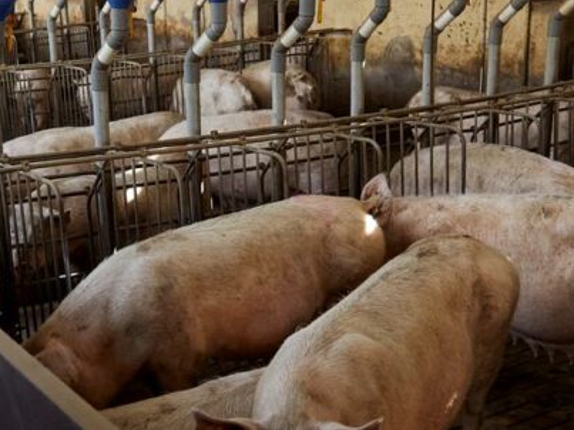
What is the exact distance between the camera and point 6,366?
2234 mm

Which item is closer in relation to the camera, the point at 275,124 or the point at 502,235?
the point at 502,235

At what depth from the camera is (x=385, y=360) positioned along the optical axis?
3.40m

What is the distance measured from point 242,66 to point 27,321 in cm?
801

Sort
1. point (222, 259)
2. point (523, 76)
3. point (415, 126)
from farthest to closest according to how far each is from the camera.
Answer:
point (523, 76) → point (415, 126) → point (222, 259)

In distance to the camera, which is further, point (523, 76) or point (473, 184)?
point (523, 76)

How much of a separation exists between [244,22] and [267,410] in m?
11.4

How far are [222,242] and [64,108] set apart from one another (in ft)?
25.2

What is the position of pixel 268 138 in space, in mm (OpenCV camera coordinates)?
(-110, -440, 5407)

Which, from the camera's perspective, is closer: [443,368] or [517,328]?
[443,368]

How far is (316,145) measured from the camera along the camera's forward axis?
7.25m

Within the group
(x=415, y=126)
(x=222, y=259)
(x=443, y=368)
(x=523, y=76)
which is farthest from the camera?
(x=523, y=76)

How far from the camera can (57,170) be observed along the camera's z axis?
6.61m

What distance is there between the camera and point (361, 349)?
3347mm

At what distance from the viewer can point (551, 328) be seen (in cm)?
486

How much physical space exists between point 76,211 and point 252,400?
274 centimetres

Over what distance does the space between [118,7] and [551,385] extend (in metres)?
3.11

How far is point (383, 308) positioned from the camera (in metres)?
3.71

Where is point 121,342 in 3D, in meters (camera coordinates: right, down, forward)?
(-0.74, 0.57, 4.12)

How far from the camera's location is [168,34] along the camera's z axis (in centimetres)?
1656

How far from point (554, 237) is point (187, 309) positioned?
6.38 feet

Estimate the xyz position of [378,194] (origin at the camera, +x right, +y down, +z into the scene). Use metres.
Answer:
(0.51, -0.11, 5.28)

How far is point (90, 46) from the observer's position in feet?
52.1
